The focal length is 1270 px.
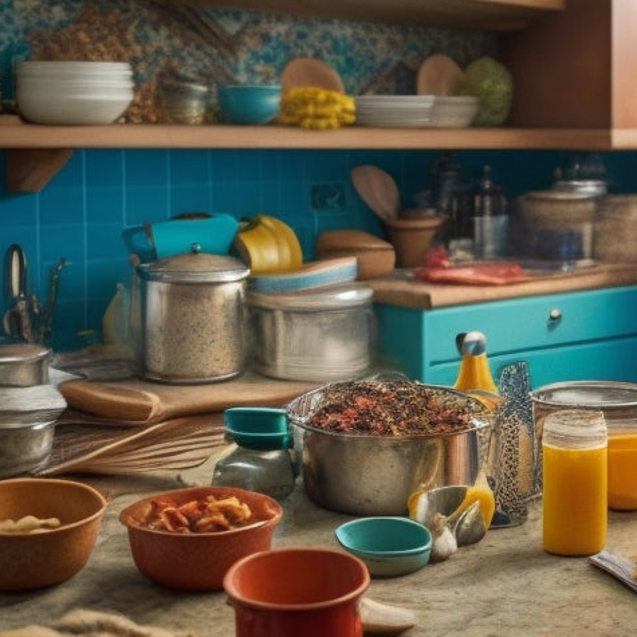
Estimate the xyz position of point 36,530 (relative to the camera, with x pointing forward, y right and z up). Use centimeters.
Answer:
(167, -37, -28)

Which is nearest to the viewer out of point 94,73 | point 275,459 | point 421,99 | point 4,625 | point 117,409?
point 4,625

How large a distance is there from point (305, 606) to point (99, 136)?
90.2 inches

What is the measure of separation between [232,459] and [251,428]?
0.27ft

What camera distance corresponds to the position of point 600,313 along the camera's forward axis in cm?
421

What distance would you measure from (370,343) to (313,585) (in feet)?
7.81

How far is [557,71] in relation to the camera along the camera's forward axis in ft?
14.6

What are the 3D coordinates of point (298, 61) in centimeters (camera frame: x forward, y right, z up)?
(418, -6, 83)

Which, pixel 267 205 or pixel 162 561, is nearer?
pixel 162 561

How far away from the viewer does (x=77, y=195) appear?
148 inches

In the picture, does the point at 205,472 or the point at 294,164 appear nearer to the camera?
the point at 205,472

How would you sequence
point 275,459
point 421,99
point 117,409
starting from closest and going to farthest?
point 275,459
point 117,409
point 421,99

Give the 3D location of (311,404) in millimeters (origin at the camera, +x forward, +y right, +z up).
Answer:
(2091, -11, -141)

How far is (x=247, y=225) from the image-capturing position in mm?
3942

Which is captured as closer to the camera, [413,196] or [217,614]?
[217,614]

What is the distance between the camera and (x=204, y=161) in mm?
4011

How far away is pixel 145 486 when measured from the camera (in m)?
2.20

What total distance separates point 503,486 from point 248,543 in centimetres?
47

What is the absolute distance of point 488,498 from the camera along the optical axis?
1.86 metres

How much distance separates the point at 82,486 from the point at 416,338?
206 centimetres

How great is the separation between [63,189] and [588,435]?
7.65ft

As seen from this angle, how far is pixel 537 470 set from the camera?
2.02 m

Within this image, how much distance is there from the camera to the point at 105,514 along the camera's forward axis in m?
2.04
